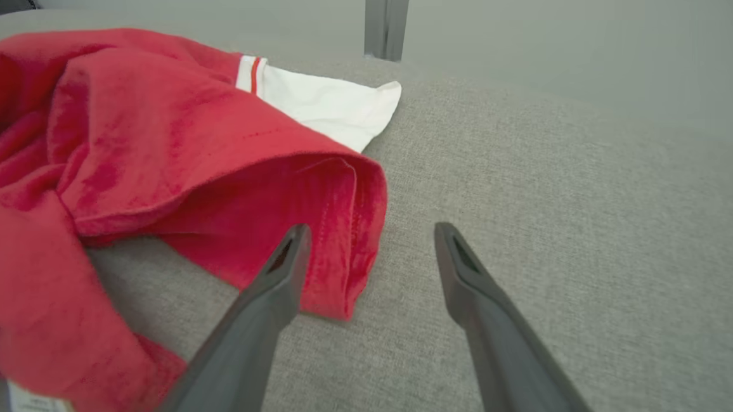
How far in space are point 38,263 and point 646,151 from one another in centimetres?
35.0

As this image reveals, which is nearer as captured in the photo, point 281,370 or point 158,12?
point 281,370

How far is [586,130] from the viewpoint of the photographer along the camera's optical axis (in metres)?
0.244

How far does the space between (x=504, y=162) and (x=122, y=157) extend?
0.678 ft

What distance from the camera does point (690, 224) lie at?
18.2cm

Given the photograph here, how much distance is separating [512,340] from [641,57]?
613 millimetres

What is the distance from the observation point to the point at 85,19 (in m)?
0.361

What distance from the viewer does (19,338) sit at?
3.49 inches

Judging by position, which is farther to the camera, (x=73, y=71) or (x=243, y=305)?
(x=73, y=71)

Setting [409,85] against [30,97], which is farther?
[409,85]

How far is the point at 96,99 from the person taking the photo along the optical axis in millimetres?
122

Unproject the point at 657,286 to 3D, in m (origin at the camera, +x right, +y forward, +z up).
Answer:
(0.144, 0.151, -0.040)

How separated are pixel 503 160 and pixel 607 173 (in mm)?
70

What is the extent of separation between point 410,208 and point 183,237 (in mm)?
114

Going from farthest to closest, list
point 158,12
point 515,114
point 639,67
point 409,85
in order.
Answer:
point 158,12, point 639,67, point 409,85, point 515,114

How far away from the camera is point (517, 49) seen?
0.516 m

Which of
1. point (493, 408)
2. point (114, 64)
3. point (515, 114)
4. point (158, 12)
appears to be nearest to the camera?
point (493, 408)

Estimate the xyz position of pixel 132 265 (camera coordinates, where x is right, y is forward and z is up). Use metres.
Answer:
(-0.109, 0.142, -0.028)

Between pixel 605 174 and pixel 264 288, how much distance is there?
22.7 cm

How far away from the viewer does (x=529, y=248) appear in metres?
0.159

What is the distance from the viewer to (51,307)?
0.307ft

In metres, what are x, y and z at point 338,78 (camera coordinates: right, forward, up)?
(-0.024, 0.271, 0.111)

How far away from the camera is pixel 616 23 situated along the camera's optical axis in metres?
0.447
